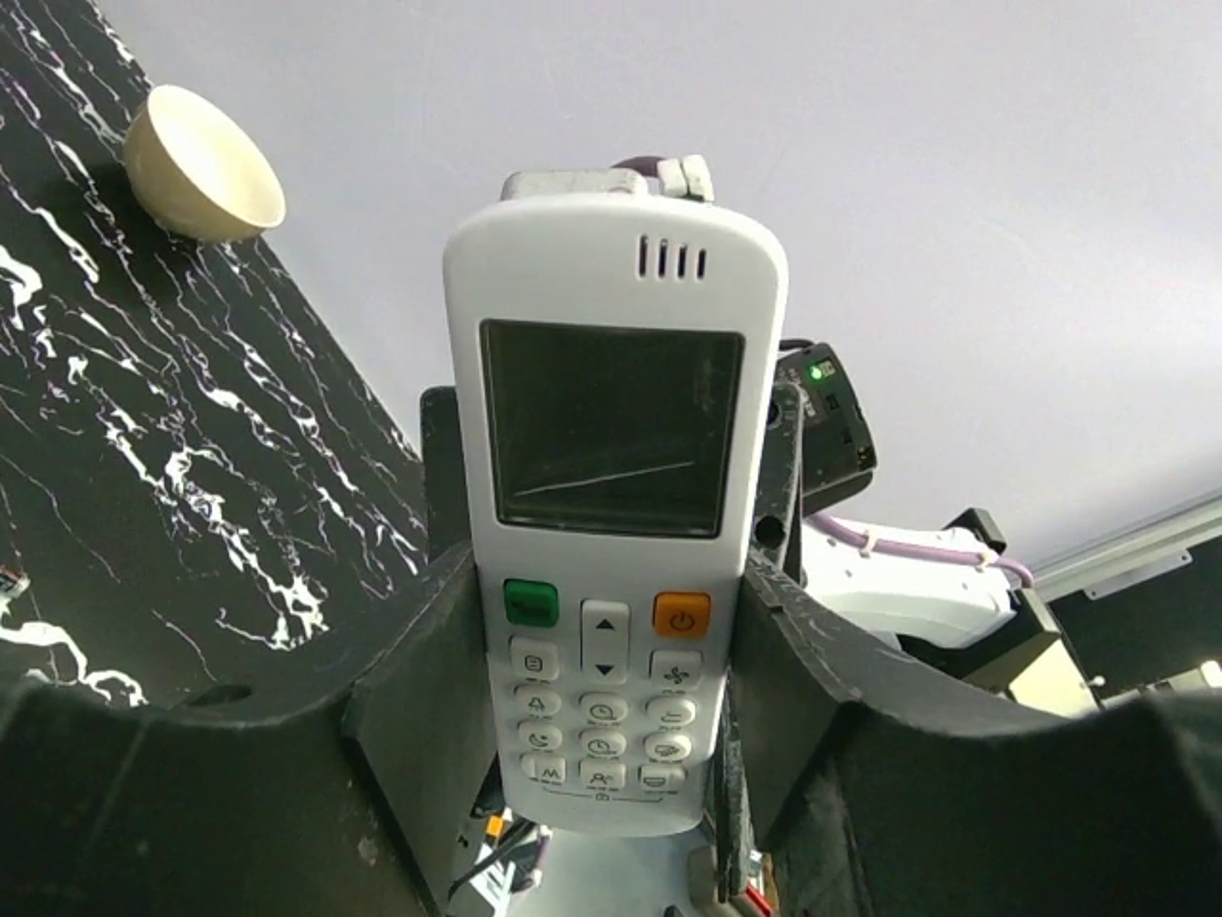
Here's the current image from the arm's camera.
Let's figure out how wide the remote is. 1.8 inches.
